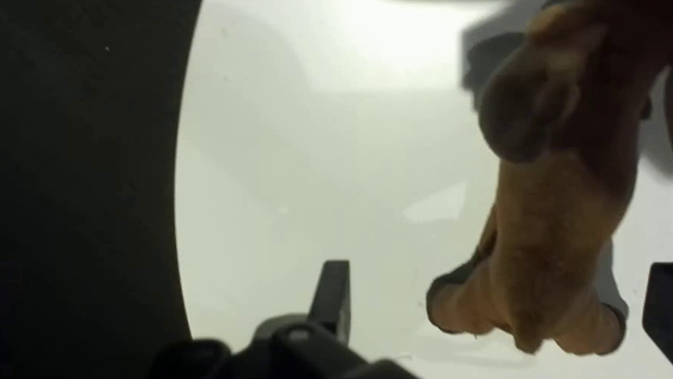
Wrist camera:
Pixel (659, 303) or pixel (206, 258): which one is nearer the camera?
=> Pixel (659, 303) and pixel (206, 258) differ in depth, and the closer of them is pixel (659, 303).
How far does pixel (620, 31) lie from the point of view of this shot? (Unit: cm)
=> The z-distance from the camera to pixel (620, 31) is 19.1cm.
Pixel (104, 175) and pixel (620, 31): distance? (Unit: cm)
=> The distance of pixel (104, 175) from pixel (620, 31) is about 140.2cm.
